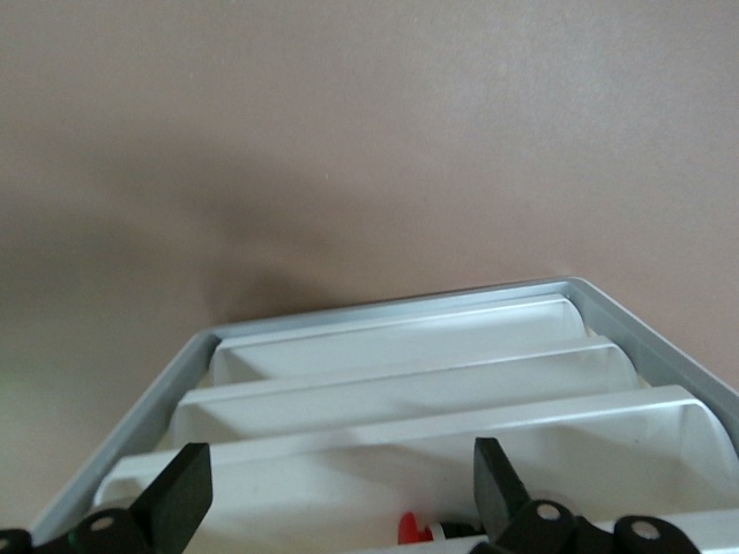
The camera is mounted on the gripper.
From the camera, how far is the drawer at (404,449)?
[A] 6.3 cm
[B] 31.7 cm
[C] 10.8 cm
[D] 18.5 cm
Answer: [D] 18.5 cm
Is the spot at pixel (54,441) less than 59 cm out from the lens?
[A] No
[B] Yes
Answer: [B] Yes
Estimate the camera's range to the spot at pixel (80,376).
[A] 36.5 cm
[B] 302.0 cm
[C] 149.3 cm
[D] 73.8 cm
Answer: [A] 36.5 cm
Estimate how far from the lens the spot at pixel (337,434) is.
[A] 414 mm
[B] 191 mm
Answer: [B] 191 mm
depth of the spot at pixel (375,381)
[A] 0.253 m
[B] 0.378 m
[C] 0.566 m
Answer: [A] 0.253 m
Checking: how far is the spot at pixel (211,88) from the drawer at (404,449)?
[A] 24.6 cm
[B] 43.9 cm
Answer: [A] 24.6 cm
